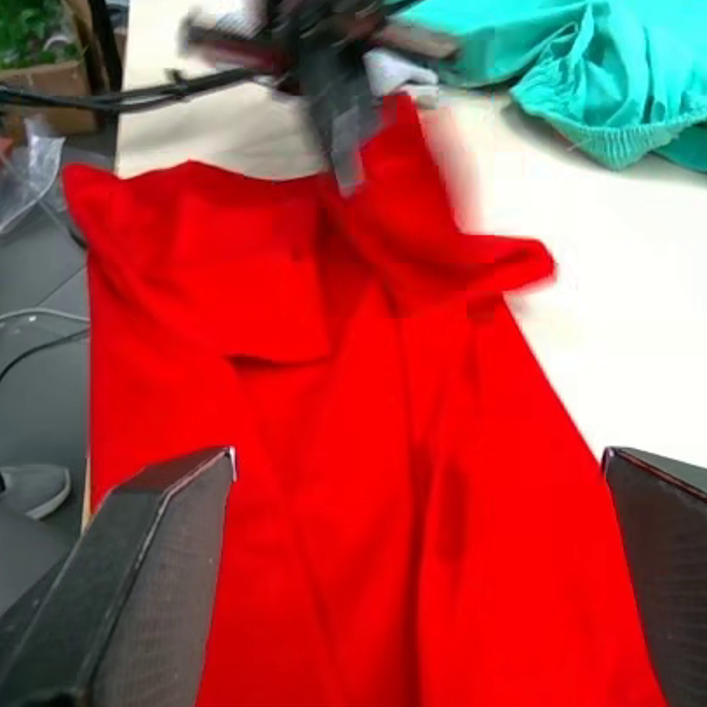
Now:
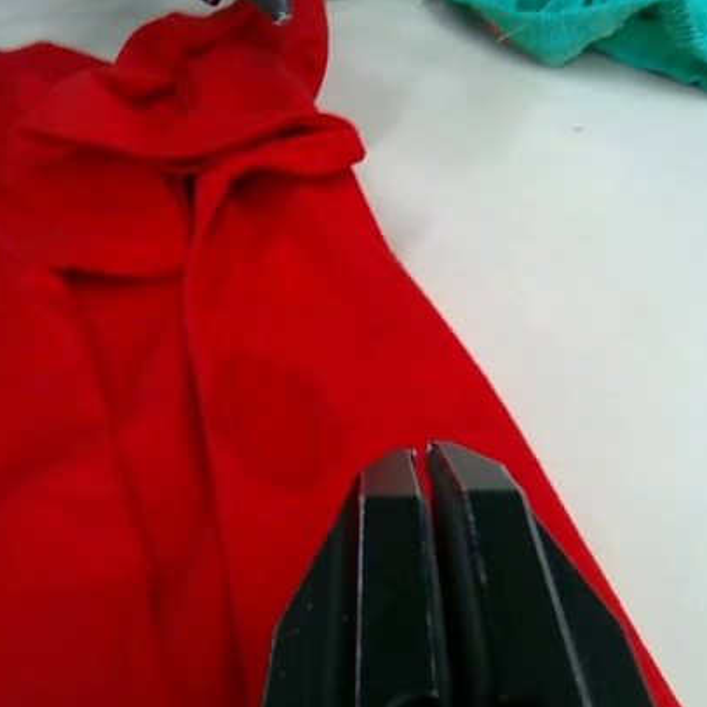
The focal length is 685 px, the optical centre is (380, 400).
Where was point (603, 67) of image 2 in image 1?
[661, 168]
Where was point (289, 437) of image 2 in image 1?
[413, 493]
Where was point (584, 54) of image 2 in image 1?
[643, 159]
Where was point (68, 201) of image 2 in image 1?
[228, 297]
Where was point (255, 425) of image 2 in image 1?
[386, 483]
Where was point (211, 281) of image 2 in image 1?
[345, 365]
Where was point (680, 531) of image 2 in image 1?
out of view
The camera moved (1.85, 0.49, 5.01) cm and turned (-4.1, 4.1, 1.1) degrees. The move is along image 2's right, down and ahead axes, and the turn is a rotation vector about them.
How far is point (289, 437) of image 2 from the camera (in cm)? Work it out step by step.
Same point in image 1: (413, 493)
Lens distortion: small
With the camera's turn undone = (413, 493) rotated by (4.1, -4.1, -1.1) degrees = (365, 443)
Parallax in x = 365 - 289 = 76 px
Pixels from centre = 365 - 380 = -15 px
Depth = (focal length × move right - pixels from centre × move ahead) / parallax = (685 × 1.85 - (-15) × 5.01) / 76 = (1267.25 - (-75.15)) / 76 = 1342.4 / 76 = 17.7 cm
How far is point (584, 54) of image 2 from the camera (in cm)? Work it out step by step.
Same point in image 1: (643, 159)
Lens distortion: small
With the camera's turn undone = (643, 159) rotated by (4.1, -4.1, -1.1) degrees = (590, 105)
Parallax in y = 105 - 54 = 51 px
Pixels from centre = 105 - 400 = -295 px
Depth = (focal length × move down - pixels from centre × move ahead) / parallax = (685 × 0.49 - (-295) × 5.01) / 51 = (335.65 - (-1477.95)) / 51 = 1813.6 / 51 = 35.6 cm
